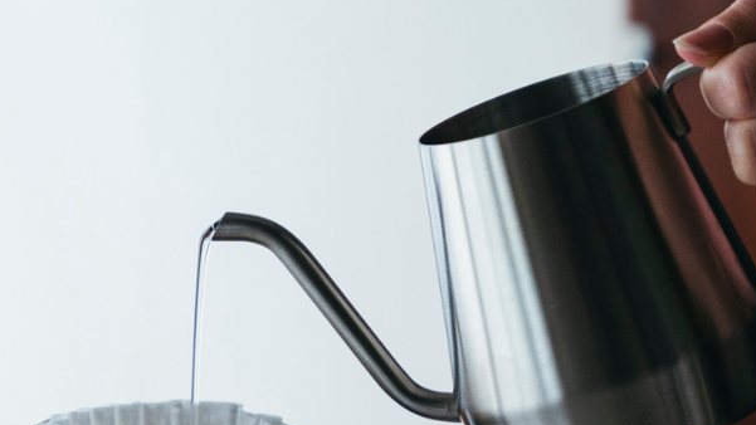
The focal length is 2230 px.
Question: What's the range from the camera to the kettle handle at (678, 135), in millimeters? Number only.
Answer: 777

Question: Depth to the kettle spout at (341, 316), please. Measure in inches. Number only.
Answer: 30.5

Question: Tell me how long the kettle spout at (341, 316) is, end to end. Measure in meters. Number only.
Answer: 0.105

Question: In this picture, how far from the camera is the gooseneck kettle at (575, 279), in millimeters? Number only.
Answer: 751

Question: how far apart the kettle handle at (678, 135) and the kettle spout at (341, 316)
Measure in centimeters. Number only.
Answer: 13.3

